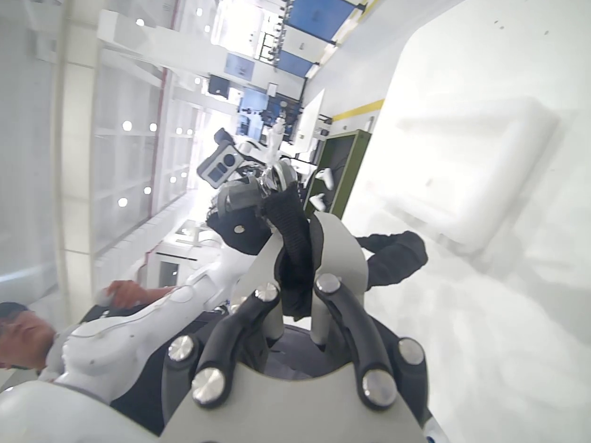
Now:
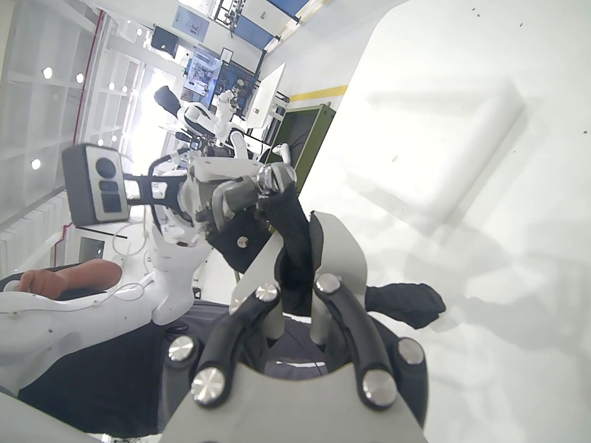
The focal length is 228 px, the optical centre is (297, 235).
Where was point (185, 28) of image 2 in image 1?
[234, 72]
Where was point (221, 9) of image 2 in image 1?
[264, 47]
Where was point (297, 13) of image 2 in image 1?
[333, 37]
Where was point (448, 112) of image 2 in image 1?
[479, 133]
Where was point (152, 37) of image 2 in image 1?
[208, 84]
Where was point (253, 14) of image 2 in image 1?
[292, 47]
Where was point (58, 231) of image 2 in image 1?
[142, 257]
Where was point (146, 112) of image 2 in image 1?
[208, 150]
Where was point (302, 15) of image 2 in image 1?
[338, 38]
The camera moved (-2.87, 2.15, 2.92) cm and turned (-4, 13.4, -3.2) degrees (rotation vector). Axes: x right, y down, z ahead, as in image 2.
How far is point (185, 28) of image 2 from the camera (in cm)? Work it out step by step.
In image 1: (234, 72)
Lens distortion: too large to triangulate
Depth ≈ 458.4 cm
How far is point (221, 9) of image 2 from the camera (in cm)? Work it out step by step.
In image 1: (264, 47)
Lens distortion: too large to triangulate
Depth ≈ 443.6 cm
